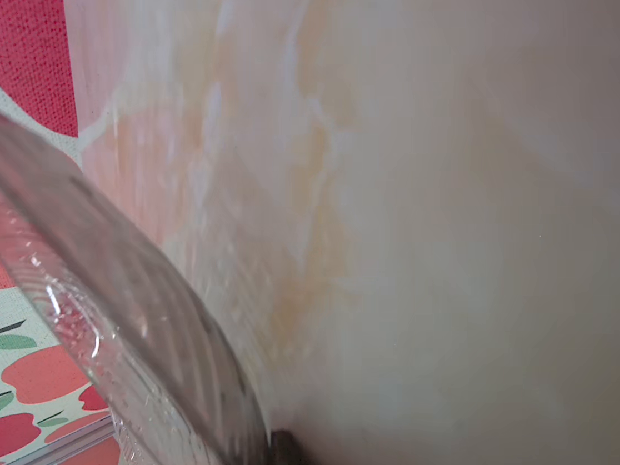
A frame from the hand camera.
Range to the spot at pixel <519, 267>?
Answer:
0.04 m
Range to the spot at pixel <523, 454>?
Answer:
0.05 m
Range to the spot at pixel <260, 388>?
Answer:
0.10 m
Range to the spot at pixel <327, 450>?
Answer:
0.08 m
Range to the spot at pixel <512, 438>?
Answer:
0.05 m
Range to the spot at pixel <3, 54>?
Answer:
0.20 m
